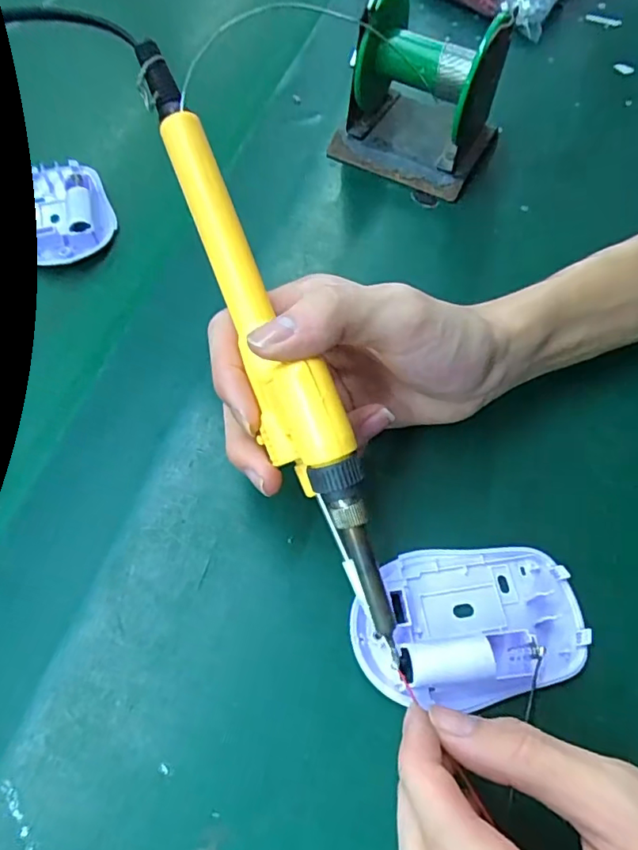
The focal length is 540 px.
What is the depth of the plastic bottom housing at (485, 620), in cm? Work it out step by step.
Opposite edges: (348, 630), (591, 630)
Actual size across the line of sight ≈ 10.0 cm
Size in pixels = 591 − 348 = 243 px
Distance from the camera = focal length × actual size / size in pixels = 540 × 10.0 / 243 = 22.2 cm
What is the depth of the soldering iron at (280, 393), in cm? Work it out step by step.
Opposite edges: (155, 44), (383, 635)
Actual size across the line of sight ≈ 23.3 cm
Size in pixels = √((383 − 155)² + (635 − 44)²) = 633 px
Distance from the camera = focal length × actual size / size in pixels = 540 × 23.3 / 633 = 19.9 cm
